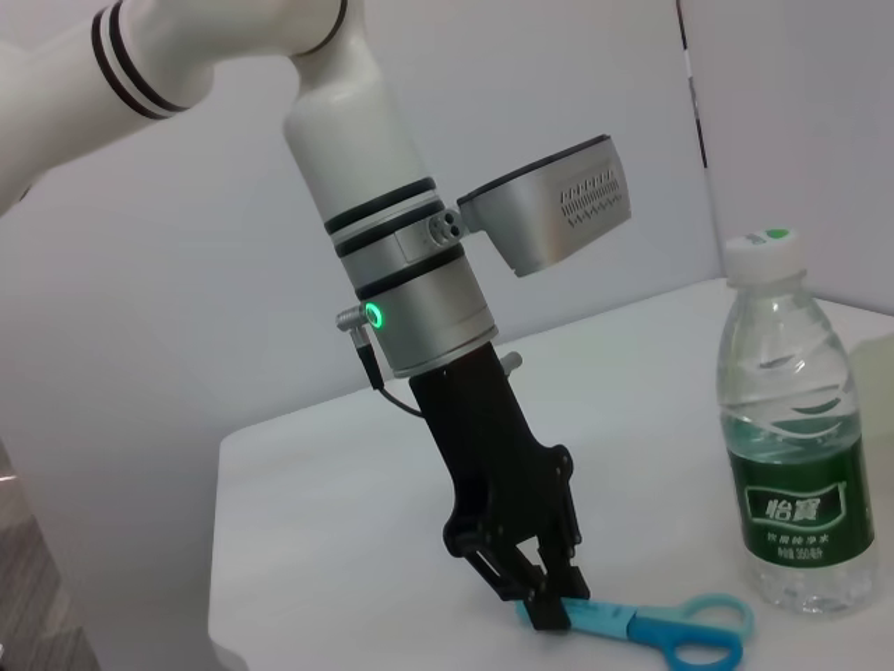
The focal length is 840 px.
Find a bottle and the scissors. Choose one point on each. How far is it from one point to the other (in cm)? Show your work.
Bottle: at (785, 477), depth ≈ 38.5 cm
Scissors: at (671, 624), depth ≈ 41.4 cm
Difference in the image plane ≈ 8.8 cm
Depth difference = 41.4 - 38.5 = 2.9 cm
Total distance = √(difference in the image plane² + depth difference²) = √(8.8² + 2.9²) = 9.3 cm
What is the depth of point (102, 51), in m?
0.396
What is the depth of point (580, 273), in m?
0.978
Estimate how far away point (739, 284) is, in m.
0.379
